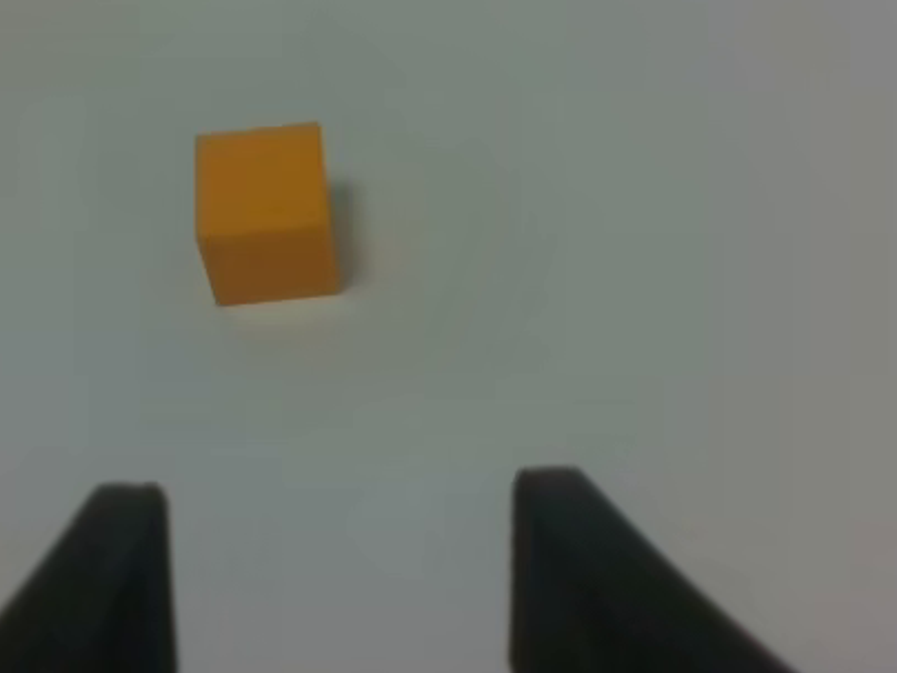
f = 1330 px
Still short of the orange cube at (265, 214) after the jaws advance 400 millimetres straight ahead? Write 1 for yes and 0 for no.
0

